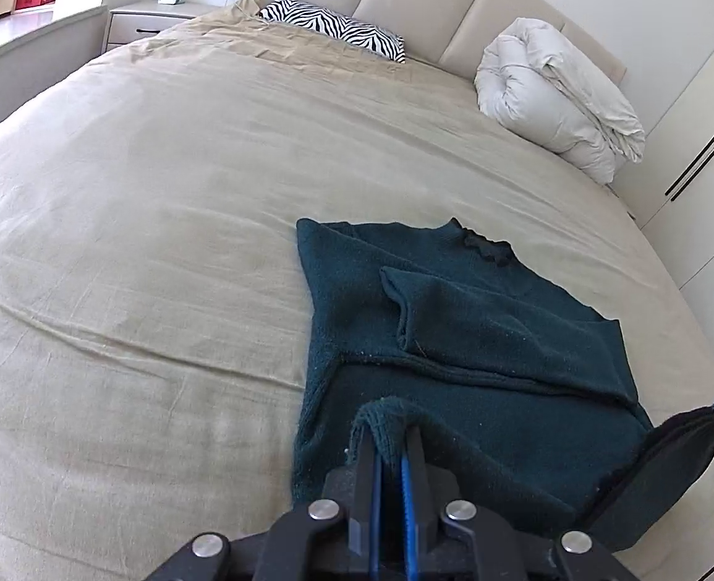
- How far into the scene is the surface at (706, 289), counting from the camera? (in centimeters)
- Relative to the camera, the surface at (706, 289) sits at a depth of 141.9 centimeters.
